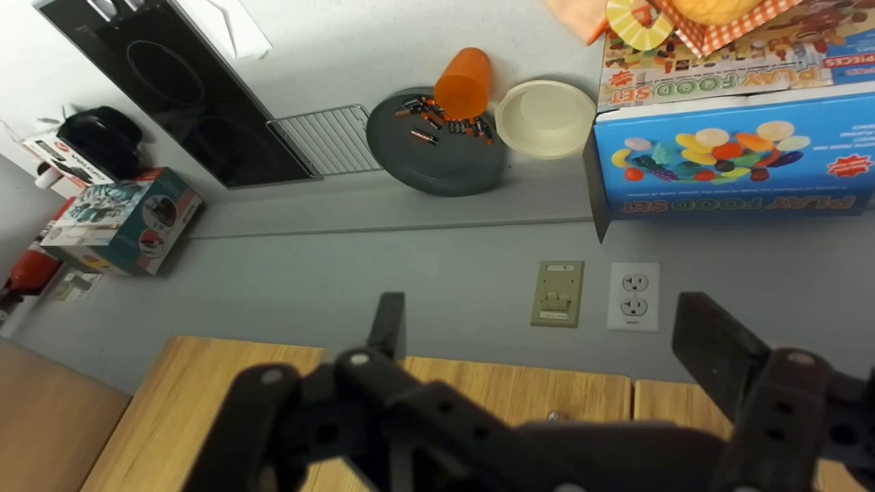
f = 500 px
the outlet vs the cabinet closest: cabinet
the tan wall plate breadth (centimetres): 7.0
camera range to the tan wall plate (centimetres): 77.3
